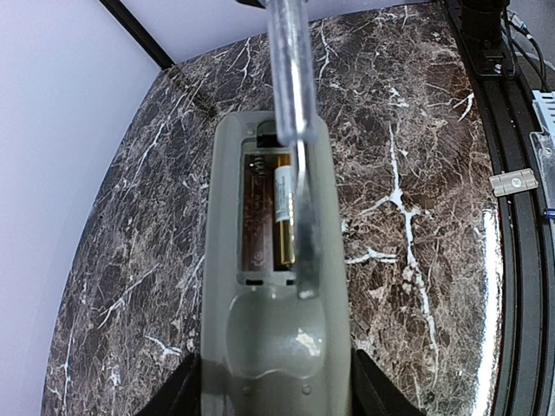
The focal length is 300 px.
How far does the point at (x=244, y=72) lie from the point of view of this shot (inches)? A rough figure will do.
21 in
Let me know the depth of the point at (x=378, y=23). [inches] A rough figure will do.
17 in
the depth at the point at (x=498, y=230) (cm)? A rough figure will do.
23 cm
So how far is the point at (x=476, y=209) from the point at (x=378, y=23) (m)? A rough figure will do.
0.38 m
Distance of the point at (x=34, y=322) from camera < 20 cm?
no
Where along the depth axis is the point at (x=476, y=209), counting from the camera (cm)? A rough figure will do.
25 cm
